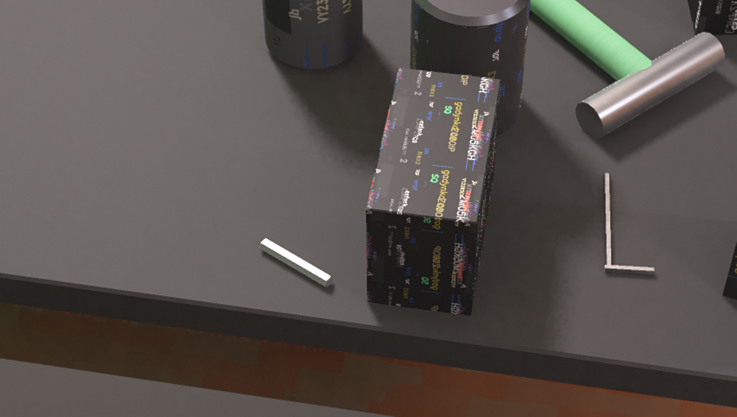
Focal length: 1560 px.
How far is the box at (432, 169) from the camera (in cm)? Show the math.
Actual size ≈ 14.2 cm
Edge pixels: (411, 308), (448, 73)
Apparent size = √((448 − 411)² + (308 − 73)²) = 238 px
Distance from the camera = focal length × actual size / apparent size = 1560 × 14.2 / 238 = 93.1 cm
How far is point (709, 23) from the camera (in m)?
1.079
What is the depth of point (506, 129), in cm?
102.2
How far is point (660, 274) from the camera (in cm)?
94.9
